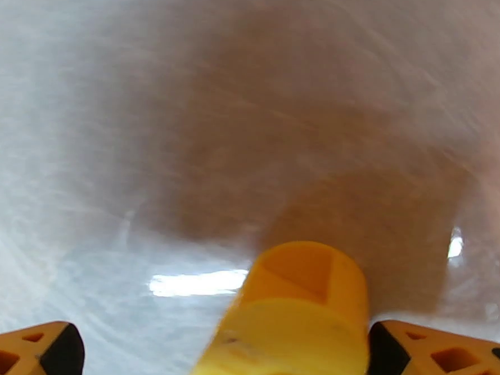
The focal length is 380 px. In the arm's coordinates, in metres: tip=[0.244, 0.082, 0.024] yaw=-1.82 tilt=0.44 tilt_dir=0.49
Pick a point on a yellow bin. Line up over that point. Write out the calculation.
Yellow bin: pixel (287, 349)
Where the gripper would land: (223, 337)
Gap right in the image ~ 0.018 m
Gap up in the image ~ 0.008 m (measured in the arm's xy plane; from this camera angle, the point appears below the landing spot)
Image right, in the arm's axes = (cos(yaw), sin(yaw)) = (cos(-1.82), sin(-1.82)) = (-0.247, -0.969)
Image up, in the arm's axes = (-sin(yaw), cos(yaw)) = (0.969, -0.247)
Move = gap right * image right + gap up * image up = 0.018 * (-0.247, -0.969) + 0.008 * (0.969, -0.247) = (0.003, -0.019) m
Goal = tip + move = (0.244, 0.082) + (0.003, -0.019) = (0.247, 0.063) m
Distance to move = sqrt(0.003**2 + (-0.019)**2) = 0.019 m
Lined up to begin with (within 0.02 m)? 0.019 < 0.02, so yes
